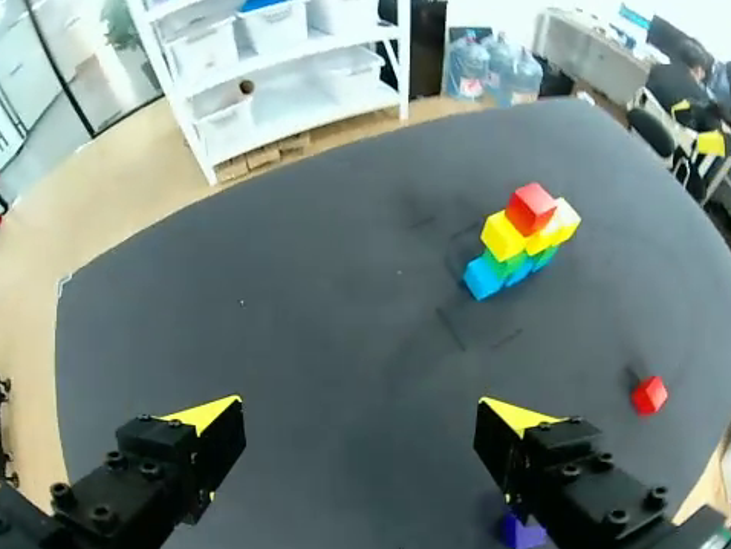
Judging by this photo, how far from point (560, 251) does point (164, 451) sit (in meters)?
0.414

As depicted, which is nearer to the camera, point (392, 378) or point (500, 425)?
point (500, 425)

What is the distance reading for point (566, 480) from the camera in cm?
5.3

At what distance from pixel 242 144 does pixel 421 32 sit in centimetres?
114.4

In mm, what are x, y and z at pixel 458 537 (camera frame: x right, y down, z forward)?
(80, 221, 196)

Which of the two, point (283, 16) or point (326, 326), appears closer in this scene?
point (326, 326)

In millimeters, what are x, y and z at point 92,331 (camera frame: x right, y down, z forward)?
(-355, 70, 303)

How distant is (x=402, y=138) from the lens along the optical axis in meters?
0.460

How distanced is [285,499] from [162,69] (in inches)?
56.53

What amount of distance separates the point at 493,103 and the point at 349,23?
1082 mm

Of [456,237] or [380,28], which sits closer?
[456,237]

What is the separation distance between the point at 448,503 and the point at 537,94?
212.5 centimetres

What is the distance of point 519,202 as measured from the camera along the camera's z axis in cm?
23.4

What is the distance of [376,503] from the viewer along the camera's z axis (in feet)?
0.715

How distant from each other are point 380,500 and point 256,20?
58.57 inches

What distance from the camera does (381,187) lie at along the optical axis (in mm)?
403

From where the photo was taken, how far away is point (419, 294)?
323 millimetres

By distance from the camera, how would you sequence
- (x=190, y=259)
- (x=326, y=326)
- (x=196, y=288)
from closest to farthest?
(x=326, y=326) → (x=196, y=288) → (x=190, y=259)

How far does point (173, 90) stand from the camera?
1009mm

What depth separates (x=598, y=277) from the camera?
324 millimetres

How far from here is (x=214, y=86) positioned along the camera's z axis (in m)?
1.299

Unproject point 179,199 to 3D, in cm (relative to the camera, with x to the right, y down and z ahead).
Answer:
(-97.7, -40.4, 146.7)

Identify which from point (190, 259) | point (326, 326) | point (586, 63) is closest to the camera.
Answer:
point (326, 326)
